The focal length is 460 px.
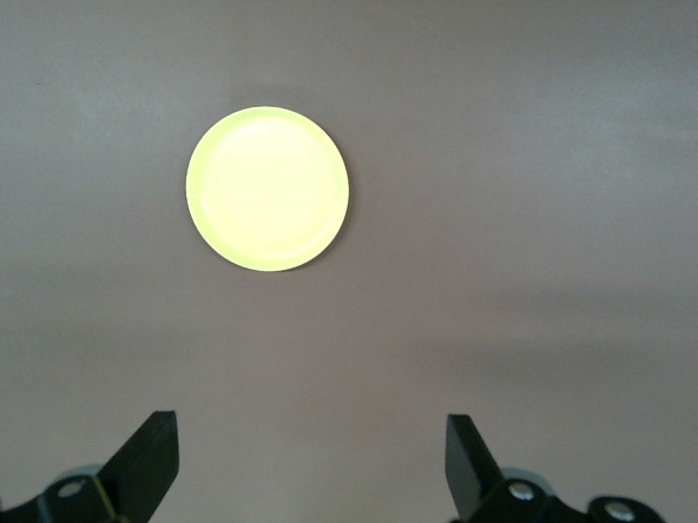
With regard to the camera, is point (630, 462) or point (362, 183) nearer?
point (362, 183)

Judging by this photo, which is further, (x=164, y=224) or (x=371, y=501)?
(x=371, y=501)

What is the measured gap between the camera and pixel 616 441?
581 mm

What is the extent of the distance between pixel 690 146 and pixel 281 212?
474 mm

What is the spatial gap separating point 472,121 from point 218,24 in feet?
0.997

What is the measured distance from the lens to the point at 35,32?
0.507 meters

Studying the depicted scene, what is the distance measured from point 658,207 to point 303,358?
0.458 m

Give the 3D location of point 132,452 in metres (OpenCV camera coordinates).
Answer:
(-0.058, 0.052, 0.122)

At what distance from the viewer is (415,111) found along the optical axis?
515 millimetres

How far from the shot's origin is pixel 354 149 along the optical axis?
52.4 centimetres

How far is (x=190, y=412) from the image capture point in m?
0.585

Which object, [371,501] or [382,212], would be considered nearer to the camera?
[382,212]

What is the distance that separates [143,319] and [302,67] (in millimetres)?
359

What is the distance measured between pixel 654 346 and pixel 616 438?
12.9 centimetres

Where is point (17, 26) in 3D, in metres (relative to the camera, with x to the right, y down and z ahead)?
(-0.373, -0.264, 0.506)

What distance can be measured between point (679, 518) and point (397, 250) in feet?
1.699

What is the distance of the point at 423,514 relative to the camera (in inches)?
23.80

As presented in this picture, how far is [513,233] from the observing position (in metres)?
0.537

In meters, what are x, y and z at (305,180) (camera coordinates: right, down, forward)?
(-0.050, -0.093, 0.524)

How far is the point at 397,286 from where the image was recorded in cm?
55.1

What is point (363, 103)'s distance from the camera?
515 millimetres
